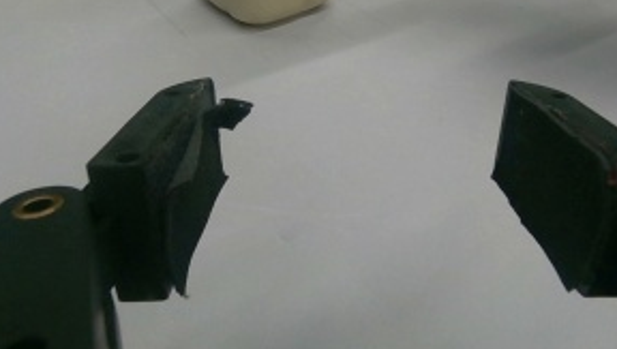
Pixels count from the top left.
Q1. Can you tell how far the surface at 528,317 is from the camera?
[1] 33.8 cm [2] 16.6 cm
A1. 2

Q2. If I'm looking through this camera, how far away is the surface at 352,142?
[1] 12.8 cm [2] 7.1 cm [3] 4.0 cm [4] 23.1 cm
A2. 4

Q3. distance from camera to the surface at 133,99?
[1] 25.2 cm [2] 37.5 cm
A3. 1

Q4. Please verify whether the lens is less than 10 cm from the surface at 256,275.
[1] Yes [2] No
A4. 2

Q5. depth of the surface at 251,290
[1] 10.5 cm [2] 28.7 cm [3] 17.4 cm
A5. 3

